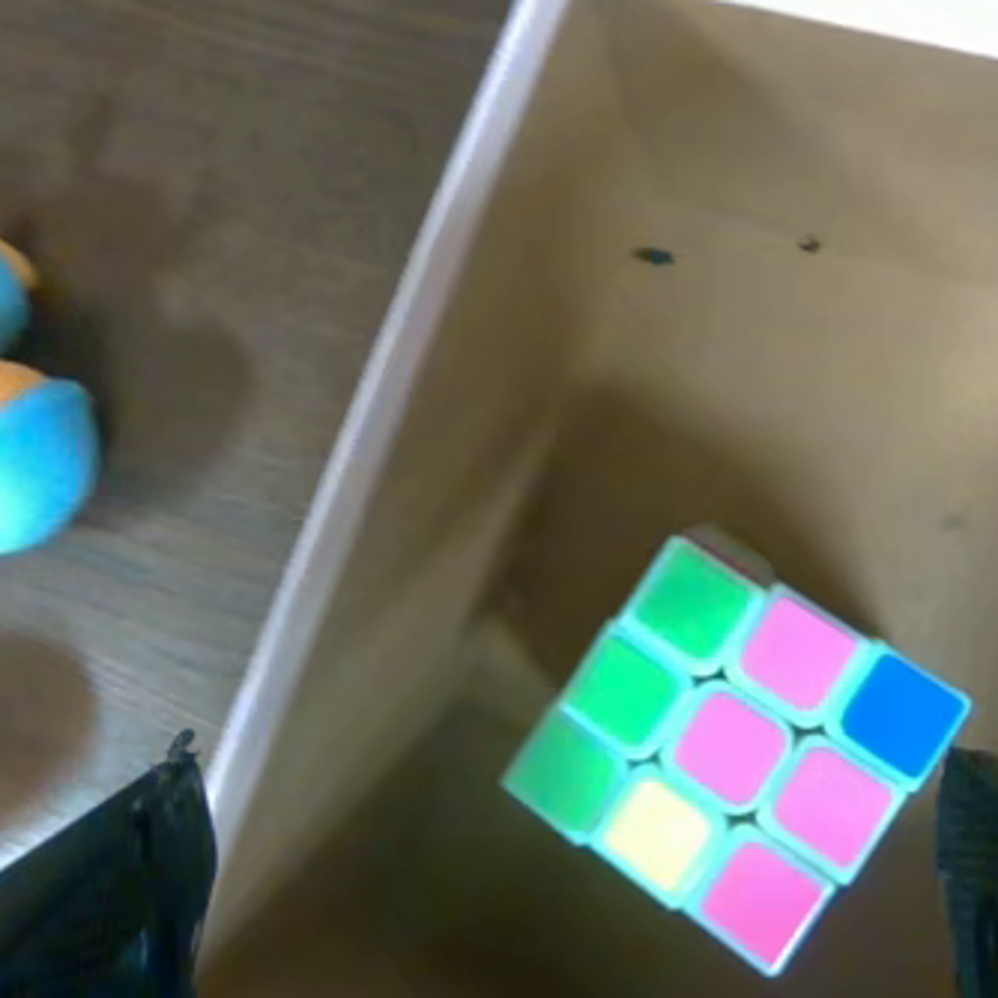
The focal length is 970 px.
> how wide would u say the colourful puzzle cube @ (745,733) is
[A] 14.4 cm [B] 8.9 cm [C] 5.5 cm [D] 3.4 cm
C
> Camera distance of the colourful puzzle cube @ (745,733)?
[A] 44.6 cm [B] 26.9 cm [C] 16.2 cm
C
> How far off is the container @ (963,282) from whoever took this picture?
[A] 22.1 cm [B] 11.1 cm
A
